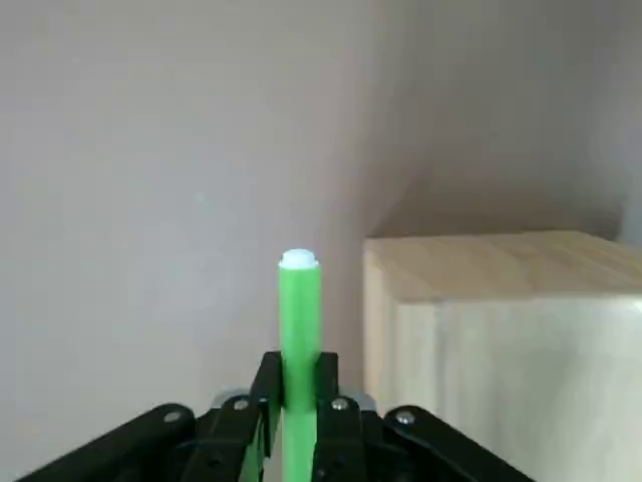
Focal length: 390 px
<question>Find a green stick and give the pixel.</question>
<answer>301,341</answer>
